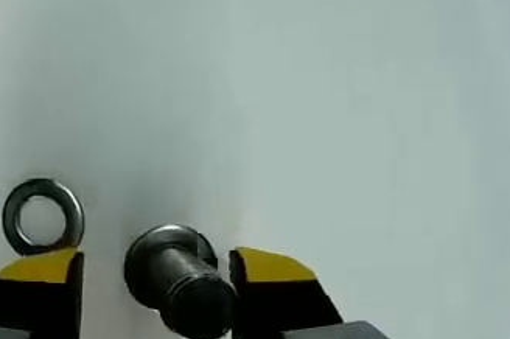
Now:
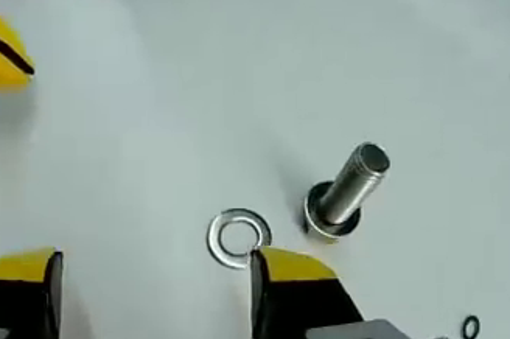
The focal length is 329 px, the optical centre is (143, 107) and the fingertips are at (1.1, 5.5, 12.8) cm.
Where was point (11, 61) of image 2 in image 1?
out of view
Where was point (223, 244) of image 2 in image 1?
[20, 222]
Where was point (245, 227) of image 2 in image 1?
[54, 208]
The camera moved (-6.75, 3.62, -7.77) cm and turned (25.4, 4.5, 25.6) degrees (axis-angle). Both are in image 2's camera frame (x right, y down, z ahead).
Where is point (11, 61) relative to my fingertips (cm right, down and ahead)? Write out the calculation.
Same point in image 1: out of view, so can't triangulate
Estimated depth: about 22.6 cm
Right of the camera: about -9.7 cm
Down from the camera: about -3.4 cm
Offset = (right, down, depth) - fingertips = (-9.7, -3.4, 22.6) - (1.1, 5.5, 12.8) = (-10.8, -8.9, 9.8) cm
Between the fingers? no
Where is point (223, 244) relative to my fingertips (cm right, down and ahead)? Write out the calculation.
Same point in image 1: (20, 222)
Lens distortion: large, but it mostly cancels out here
Without the rotation = (20, 222) rotated by (-25.4, -4.5, -25.6) degrees = (67, 513)
Disparity in y = 513 - 244 = 269 px
Pixels from centre = 513 - 107 = 406 px
Depth = (focal length * move down - pixels from centre * move ahead) / disparity = (329 * 3.62 - 406 * (-7.77)) / 269 = (1190.98 - (-3154.62)) / 269 = 4345.6 / 269 = 16.2 cm
Right of the camera: about 4.2 cm
Down from the camera: about 7.3 cm
Offset = (right, down, depth) - fingertips = (4.2, 7.3, 16.2) - (1.1, 5.5, 12.8) = (3.1, 1.8, 3.4) cm
Between the fingers? no
